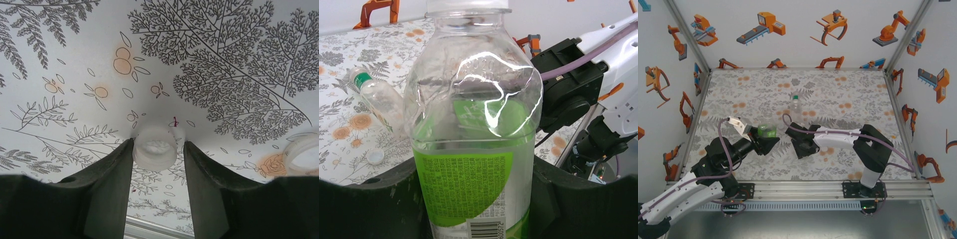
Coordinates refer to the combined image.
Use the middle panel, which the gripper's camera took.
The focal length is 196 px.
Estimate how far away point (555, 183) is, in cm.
6.7
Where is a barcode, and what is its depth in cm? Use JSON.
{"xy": [483, 230], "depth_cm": 8.0}
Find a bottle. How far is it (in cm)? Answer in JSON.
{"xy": [468, 99], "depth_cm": 6.7}
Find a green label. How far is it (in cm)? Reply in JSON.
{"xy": [461, 189], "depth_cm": 7.3}
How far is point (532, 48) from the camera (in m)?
0.813
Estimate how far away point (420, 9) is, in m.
0.788
